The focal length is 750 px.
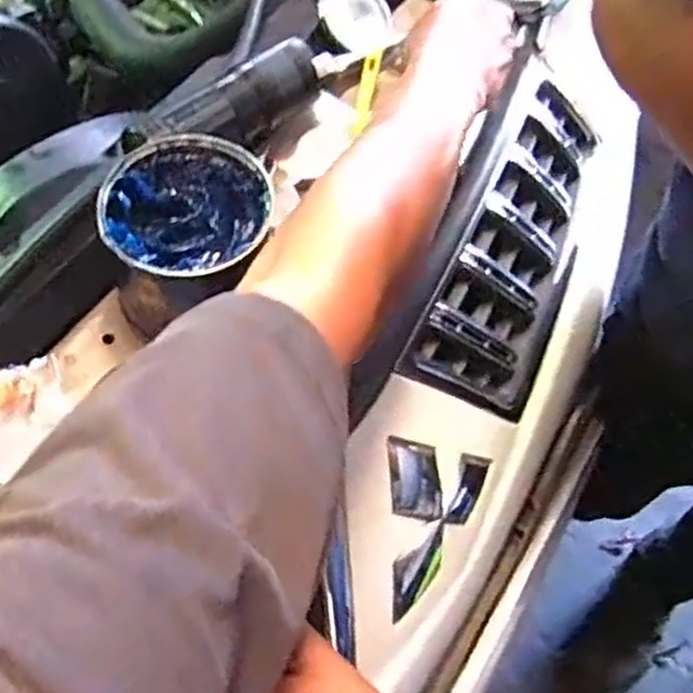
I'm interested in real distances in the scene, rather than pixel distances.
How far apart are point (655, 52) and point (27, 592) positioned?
39.8cm

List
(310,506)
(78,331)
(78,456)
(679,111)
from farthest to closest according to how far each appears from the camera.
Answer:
1. (78,331)
2. (679,111)
3. (310,506)
4. (78,456)

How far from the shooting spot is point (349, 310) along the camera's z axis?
1.142ft

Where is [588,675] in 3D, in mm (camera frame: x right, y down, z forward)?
(412, 566, 1367)

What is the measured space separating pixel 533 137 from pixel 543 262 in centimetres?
11.7

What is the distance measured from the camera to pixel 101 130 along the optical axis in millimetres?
559

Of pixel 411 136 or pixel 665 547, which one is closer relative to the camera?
pixel 411 136

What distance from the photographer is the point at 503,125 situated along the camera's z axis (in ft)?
2.14

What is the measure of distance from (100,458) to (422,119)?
30.4cm

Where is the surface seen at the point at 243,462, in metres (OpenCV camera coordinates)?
(-0.037, 0.041, 0.269)

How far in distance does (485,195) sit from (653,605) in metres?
1.07

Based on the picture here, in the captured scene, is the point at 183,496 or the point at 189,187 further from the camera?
the point at 189,187

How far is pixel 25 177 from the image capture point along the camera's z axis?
0.52 meters

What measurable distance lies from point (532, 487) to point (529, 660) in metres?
0.76

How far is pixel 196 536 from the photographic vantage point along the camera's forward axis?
0.23 m

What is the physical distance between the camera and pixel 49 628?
18.5 cm

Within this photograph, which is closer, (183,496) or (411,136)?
(183,496)

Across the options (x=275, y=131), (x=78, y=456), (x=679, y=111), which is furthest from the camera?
(x=275, y=131)

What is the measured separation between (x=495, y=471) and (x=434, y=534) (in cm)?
10.6

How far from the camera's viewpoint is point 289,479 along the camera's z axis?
0.912 ft

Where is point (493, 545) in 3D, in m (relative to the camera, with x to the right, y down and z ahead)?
(0.123, 0.169, 0.661)

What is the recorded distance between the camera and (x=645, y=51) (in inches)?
16.25

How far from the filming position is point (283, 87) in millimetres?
527
